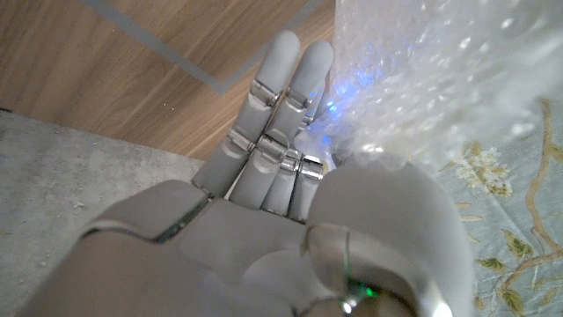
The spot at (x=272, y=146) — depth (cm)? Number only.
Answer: 9.4
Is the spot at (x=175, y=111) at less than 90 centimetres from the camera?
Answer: Yes.
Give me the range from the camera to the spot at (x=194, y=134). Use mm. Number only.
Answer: 481
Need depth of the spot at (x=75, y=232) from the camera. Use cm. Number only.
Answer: 29.3
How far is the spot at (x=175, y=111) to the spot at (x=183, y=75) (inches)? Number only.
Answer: 3.4
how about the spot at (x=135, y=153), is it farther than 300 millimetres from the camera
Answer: Yes.
